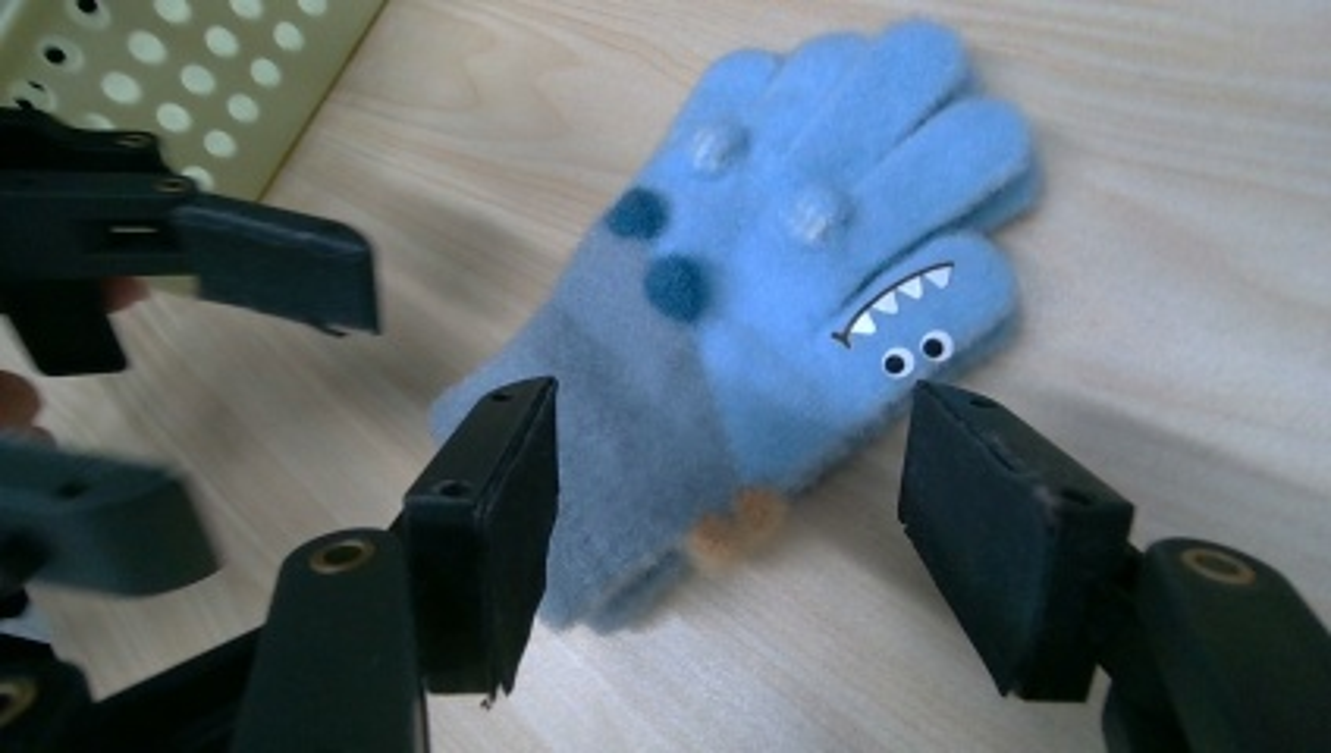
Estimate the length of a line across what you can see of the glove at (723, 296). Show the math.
Real size ≈ 7.3 cm
Edges: (631, 186), (853, 450)
Size in pixels = √((853 − 631)² + (450 − 186)²) = 345 px
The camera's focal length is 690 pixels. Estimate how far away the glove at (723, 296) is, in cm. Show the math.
Depth = focal length × real size / size in pixels = 690 × 7.3 / 345 = 14.6 cm
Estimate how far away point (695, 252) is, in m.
0.144
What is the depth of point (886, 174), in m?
0.136
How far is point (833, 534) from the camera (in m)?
0.132
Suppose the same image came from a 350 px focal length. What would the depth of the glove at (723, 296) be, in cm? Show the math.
Depth = focal length × real size / size in pixels = 350 × 7.3 / 345 = 7.4 cm
